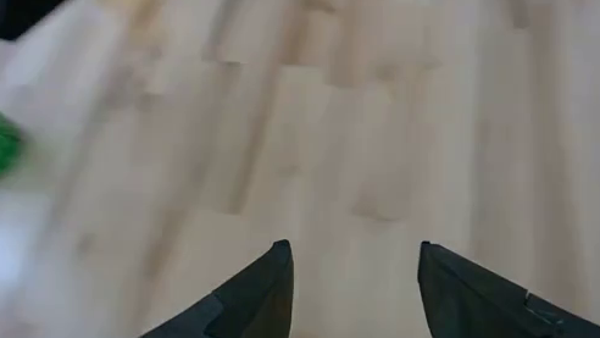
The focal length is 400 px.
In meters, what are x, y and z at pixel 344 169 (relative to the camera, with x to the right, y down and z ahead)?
(0.037, 0.000, 0.325)

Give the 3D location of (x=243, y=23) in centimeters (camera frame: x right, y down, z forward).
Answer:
(-5.8, -15.1, 42.2)

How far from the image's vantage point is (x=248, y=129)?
0.360m

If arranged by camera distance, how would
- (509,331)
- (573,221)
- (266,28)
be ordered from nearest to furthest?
(509,331) < (573,221) < (266,28)

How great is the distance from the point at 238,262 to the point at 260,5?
0.907 ft

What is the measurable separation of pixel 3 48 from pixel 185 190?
1.029ft

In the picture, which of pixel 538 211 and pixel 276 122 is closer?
pixel 538 211

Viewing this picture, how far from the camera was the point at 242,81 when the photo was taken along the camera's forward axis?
0.387 meters

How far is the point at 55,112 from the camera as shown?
1.347 feet

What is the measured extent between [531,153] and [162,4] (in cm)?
40.8

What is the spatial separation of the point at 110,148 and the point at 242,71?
0.143 metres

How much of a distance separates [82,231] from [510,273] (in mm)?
342

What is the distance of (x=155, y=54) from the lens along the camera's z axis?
0.425 meters

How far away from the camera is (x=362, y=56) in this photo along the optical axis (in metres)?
0.375

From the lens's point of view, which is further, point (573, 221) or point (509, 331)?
point (573, 221)

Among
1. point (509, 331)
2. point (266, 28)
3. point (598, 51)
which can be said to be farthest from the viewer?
point (266, 28)

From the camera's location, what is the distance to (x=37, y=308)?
1.040ft

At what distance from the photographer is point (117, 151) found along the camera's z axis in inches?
14.76

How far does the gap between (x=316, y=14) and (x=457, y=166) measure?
21.6 cm

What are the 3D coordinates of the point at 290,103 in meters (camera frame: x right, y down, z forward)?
(-0.008, -0.060, 0.365)

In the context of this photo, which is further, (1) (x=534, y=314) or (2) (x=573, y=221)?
(2) (x=573, y=221)

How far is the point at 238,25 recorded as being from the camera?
1.386ft

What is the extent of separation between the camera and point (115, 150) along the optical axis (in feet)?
1.232
